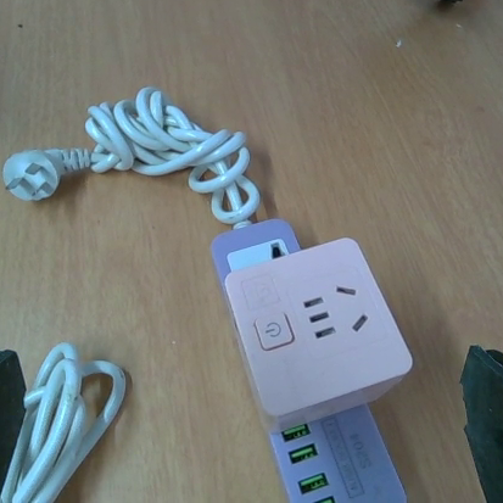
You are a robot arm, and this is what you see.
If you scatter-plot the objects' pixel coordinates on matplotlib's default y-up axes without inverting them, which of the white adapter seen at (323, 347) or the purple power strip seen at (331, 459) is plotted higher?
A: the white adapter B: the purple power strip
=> B
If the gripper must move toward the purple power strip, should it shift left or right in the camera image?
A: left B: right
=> B
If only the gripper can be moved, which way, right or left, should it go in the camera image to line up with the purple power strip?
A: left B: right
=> B
